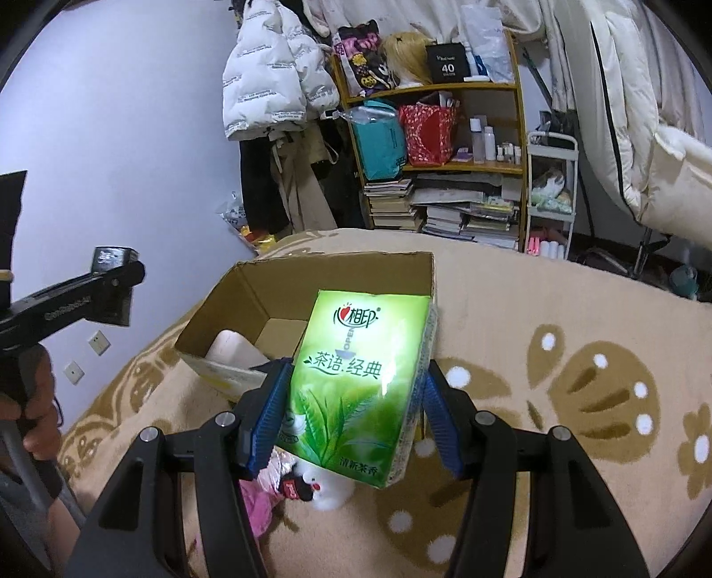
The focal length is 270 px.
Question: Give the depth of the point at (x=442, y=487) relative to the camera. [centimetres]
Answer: Depth: 18.7 centimetres.

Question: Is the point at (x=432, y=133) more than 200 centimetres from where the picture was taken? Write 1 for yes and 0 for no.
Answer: 0

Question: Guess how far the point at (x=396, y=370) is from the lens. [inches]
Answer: That's 3.6 inches.

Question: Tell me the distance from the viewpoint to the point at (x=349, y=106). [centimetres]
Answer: The point at (x=349, y=106) sits about 91.8 centimetres away.

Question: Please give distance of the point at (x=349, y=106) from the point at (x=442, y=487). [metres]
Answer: Around 1.187 metres.

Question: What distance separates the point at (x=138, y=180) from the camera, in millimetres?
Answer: Estimated at 818 millimetres.

